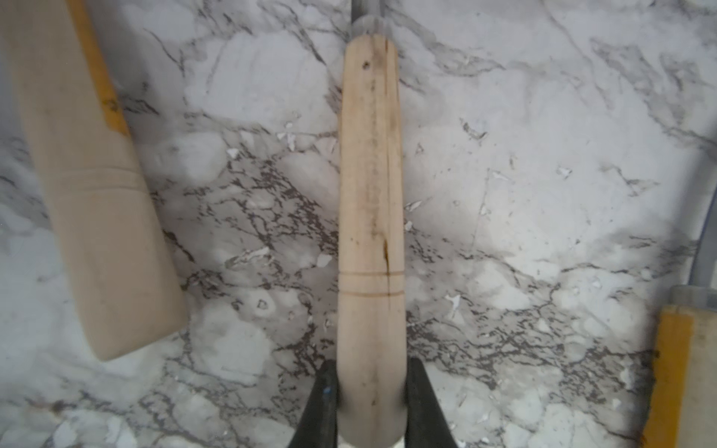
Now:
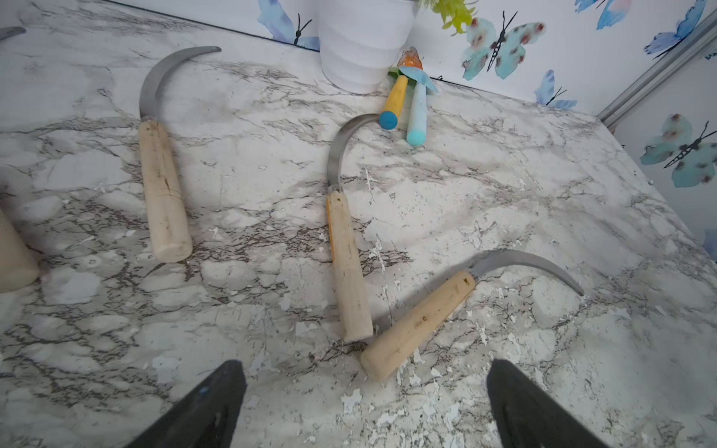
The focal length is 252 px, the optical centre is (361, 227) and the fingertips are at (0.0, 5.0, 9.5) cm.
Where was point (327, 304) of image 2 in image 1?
out of view
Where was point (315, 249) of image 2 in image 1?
[606, 401]
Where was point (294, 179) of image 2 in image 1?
[613, 220]
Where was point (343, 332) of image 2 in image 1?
out of view
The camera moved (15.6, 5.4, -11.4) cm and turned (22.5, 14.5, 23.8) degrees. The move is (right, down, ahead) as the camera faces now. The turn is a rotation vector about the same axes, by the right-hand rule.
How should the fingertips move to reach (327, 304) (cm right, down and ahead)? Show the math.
In image 1: out of view, so can't triangulate
Depth by eye ≈ 20.9 cm
Right of the camera ≈ -2.9 cm
Down from the camera ≈ 5.9 cm
From the fingertips = (right, down, depth) − fingertips = (-2.9, 5.9, 20.9) − (0.0, 5.0, 9.5) = (-2.9, 0.9, 11.4) cm
If I closed now, would that point be between the fingertips? no
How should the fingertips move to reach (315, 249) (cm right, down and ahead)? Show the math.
In image 1: (606, 401)
Lens distortion: small
Corrected for the turn = (606, 401) rotated by (-22.5, -14.5, -23.8) degrees = (619, 398)
Parallax in x = 619 − 315 = 304 px
Pixels from centre = 619 − 361 = 258 px
Depth = (focal length × move right − pixels from centre × move ahead) ÷ parallax = (252 × 15.6 − 258 × (-11.4)) ÷ 304 = (3931.2 − (-2941.2)) ÷ 304 = 6872.4 ÷ 304 = 22.6 cm
Right of the camera ≈ -4.1 cm
Down from the camera ≈ 1.8 cm
From the fingertips = (right, down, depth) − fingertips = (-4.1, 1.8, 22.6) − (0.0, 5.0, 9.5) = (-4.1, -3.2, 13.1) cm
If I closed now, would that point be between the fingertips? no
